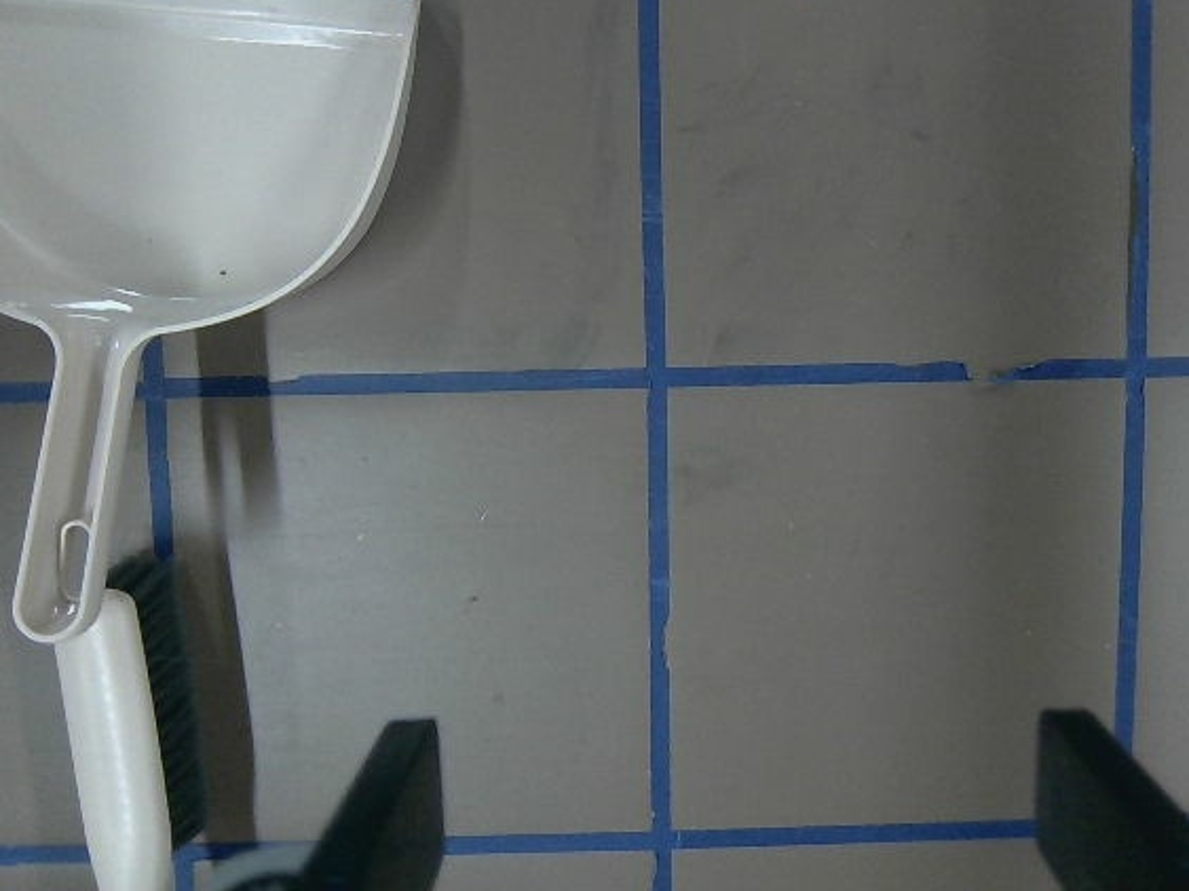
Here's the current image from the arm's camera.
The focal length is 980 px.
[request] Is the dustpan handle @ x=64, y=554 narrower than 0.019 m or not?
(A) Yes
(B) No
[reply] B
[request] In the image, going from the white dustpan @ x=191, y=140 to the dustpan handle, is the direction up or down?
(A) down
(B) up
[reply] A
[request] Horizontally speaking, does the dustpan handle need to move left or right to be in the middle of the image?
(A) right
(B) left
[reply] A
